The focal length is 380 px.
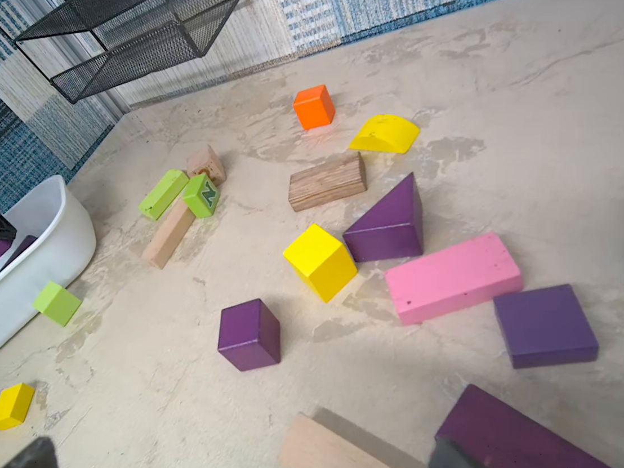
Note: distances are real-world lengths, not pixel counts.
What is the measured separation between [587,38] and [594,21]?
0.019m

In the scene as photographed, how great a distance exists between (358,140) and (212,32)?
24.9 centimetres

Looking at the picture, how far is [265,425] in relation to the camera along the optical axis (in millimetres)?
217

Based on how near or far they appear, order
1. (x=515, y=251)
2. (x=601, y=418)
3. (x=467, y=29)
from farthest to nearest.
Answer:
(x=467, y=29), (x=515, y=251), (x=601, y=418)

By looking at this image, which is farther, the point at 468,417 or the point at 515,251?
the point at 515,251

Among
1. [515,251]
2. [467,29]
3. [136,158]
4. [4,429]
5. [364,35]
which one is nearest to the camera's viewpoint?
[515,251]

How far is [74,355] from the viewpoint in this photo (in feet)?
1.052

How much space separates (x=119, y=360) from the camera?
11.58 inches

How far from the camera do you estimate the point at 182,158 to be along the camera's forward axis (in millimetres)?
474

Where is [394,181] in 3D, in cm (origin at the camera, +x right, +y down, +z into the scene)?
(5.8, -3.6, 30.1)

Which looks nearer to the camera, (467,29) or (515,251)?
(515,251)

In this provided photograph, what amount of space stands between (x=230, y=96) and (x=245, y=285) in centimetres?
32.5

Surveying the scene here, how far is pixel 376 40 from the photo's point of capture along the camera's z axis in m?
0.444

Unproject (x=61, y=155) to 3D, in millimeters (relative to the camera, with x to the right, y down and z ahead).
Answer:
(-489, -145, 671)

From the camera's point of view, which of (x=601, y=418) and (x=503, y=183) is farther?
(x=503, y=183)

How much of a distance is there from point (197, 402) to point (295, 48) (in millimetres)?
458

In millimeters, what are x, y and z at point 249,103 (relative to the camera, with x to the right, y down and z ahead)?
(-83, -155, 485)

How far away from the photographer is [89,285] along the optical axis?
15.01 inches

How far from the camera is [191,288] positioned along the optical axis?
315 millimetres

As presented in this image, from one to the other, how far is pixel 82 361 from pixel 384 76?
15.02 inches

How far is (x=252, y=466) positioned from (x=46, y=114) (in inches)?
28.53

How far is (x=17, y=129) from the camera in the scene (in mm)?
604

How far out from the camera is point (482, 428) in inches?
6.70
